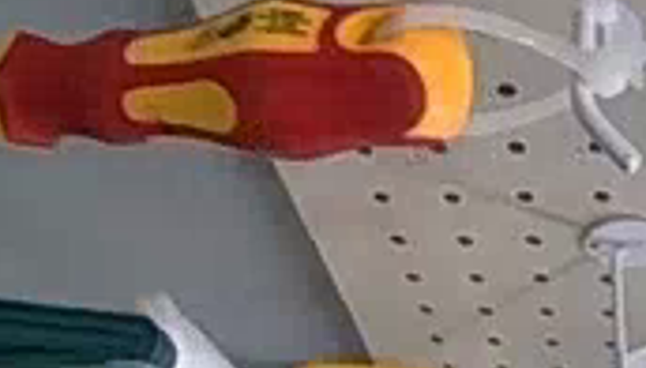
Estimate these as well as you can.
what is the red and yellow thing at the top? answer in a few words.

a tool handle

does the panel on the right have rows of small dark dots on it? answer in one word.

yes

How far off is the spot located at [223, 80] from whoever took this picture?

15.4 centimeters

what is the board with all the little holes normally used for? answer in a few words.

hanging tools and other items

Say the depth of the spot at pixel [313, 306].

47.5 centimeters

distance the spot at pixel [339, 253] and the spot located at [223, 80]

22.1 centimeters

